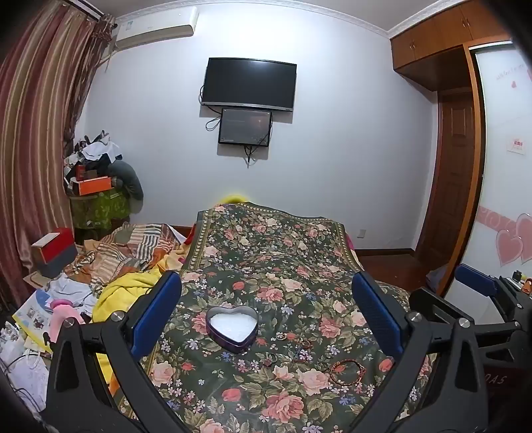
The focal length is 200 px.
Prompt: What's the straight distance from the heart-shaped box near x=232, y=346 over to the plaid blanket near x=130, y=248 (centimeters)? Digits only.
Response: 91.9

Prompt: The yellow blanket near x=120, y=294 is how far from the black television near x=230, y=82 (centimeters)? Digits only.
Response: 158.2

